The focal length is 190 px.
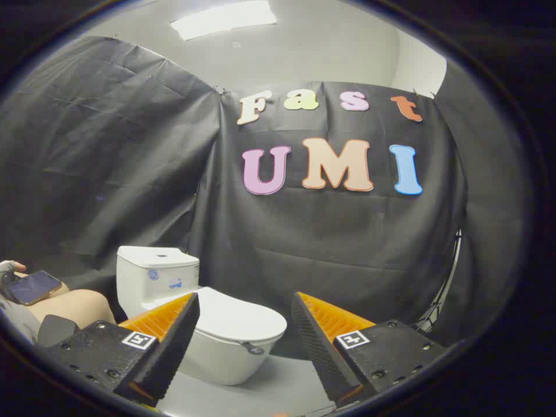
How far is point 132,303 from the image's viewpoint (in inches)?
16.25

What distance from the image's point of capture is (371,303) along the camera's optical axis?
0.64 metres

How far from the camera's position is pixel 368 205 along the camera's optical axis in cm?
74.6

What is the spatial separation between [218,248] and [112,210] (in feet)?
1.75

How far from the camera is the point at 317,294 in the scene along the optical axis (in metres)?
0.70

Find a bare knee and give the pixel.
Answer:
(76, 307)

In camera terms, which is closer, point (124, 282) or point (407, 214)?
point (124, 282)

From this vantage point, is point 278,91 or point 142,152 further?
point 278,91

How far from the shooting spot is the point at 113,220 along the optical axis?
0.53m

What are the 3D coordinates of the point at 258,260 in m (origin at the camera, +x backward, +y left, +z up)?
(-0.792, 0.081, -0.262)

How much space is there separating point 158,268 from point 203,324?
0.907ft

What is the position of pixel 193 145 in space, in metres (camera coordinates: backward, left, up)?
(-0.847, 0.429, 0.385)

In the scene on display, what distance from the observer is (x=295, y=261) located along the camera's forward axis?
757 mm

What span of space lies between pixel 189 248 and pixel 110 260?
40.4cm

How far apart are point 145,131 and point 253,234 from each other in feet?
2.54

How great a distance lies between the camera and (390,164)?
751 mm

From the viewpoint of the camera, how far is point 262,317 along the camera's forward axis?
51.5 cm

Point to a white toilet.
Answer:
(223,347)

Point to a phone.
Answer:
(33, 287)

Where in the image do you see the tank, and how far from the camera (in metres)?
[157, 275], 0.503 metres
